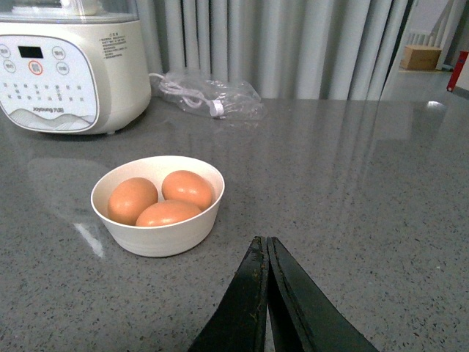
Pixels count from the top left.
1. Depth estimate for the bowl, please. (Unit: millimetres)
around 233 millimeters
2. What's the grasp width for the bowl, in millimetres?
around 106 millimeters
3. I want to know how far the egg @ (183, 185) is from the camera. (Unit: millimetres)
around 282 millimeters
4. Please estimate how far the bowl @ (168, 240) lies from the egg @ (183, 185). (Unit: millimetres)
around 66 millimeters
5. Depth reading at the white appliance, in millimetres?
around 389 millimeters
